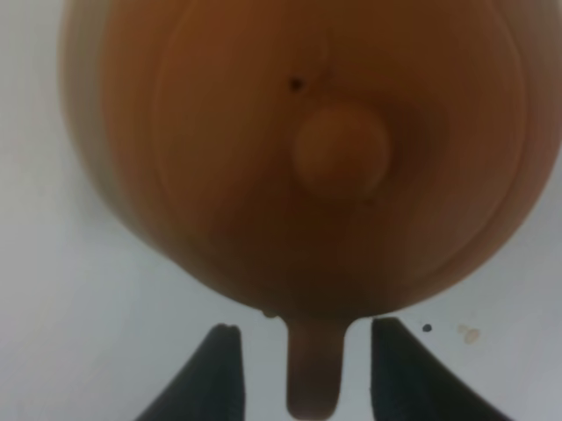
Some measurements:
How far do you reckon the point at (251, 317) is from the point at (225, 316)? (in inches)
about 0.3 inches
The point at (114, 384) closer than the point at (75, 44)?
no
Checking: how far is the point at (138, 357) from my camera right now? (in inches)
about 6.5 inches
